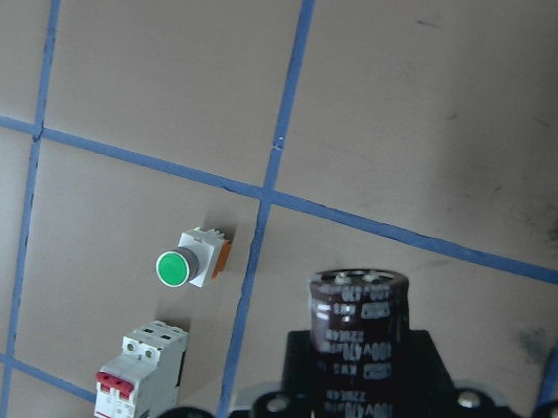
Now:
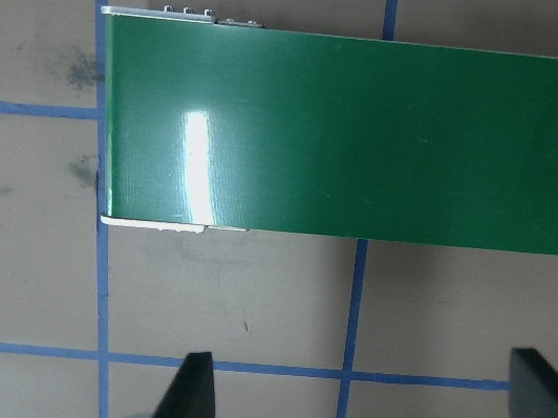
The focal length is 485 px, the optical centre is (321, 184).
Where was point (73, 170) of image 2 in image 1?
[522, 340]
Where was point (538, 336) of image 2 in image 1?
out of view
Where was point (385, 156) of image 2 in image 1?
out of view
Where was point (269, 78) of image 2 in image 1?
out of view
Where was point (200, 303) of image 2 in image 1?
out of view
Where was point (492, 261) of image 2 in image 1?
out of view
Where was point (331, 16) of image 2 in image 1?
out of view
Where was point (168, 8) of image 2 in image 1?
out of view
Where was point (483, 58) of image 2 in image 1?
out of view
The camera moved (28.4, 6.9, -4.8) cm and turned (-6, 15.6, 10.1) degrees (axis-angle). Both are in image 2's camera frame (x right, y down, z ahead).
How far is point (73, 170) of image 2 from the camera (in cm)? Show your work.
In image 1: (522, 340)
Lens distortion: small
Corrected for the turn = (522, 340) rotated by (6, -15.6, -10.1) degrees = (395, 254)
Parallax in x = 395 − 73 = 322 px
Pixels from centre = 395 − 321 = 74 px
Depth = (focal length × move right − pixels from centre × move ahead) / parallax = (485 × 28.4 − 74 × (-4.8)) / 322 = (13774 − (-355.2)) / 322 = 14129.2 / 322 = 43.9 cm
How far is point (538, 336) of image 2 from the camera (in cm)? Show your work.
In image 1: out of view, so can't triangulate
Depth by eye ≈ 48.0 cm
